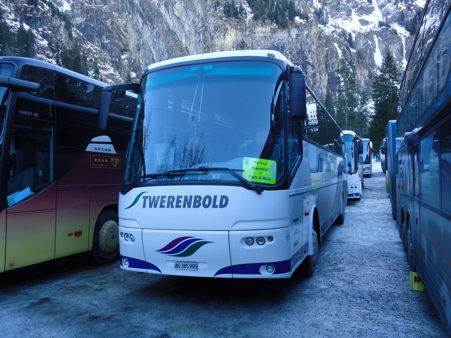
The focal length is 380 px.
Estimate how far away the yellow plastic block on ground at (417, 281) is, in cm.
543.8
